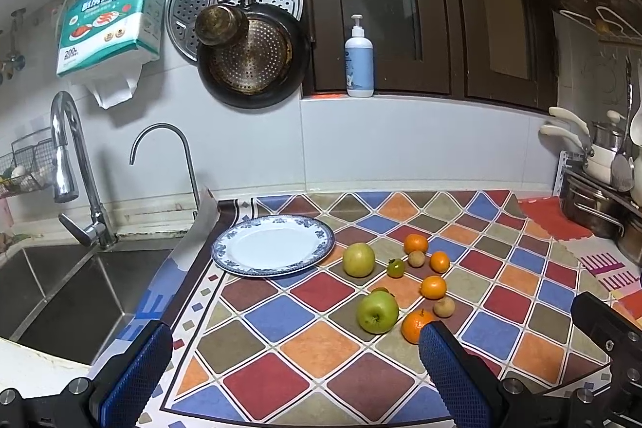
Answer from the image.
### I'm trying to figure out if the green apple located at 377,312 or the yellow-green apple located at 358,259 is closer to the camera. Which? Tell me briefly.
Going with the green apple.

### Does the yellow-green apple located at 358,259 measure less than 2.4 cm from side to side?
No.

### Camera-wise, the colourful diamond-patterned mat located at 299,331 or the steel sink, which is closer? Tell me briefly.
The colourful diamond-patterned mat is closer.

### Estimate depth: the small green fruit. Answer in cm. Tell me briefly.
42.3 cm from the camera.

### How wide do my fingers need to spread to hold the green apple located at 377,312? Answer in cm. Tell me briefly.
I'd say 5.3 cm.

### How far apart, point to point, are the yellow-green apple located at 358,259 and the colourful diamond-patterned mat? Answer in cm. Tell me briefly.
That's roughly 14.0 cm.

